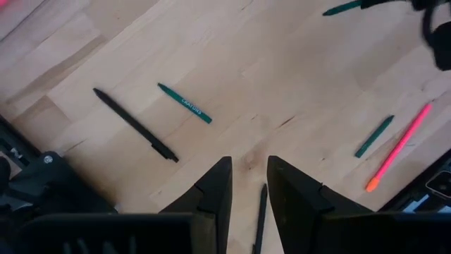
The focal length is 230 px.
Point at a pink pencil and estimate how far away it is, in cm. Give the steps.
Pixel: (371, 186)
Edge pixels: (367, 191), (430, 104)
Size in the image = √((430 - 367)² + (191 - 104)²) = 107 px
Real size ≈ 17.8 cm
Distance = focal length × real size / size in the image = 230 × 17.8 / 107 = 38.3 cm
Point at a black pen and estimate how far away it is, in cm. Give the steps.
Pixel: (158, 145)
Edge pixels: (94, 88), (176, 162)
Size in the image = √((176 - 94)² + (162 - 88)²) = 110 px
Real size ≈ 14.7 cm
Distance = focal length × real size / size in the image = 230 × 14.7 / 110 = 30.7 cm
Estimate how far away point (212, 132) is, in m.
0.334
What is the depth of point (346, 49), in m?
0.344
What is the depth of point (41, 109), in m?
0.297
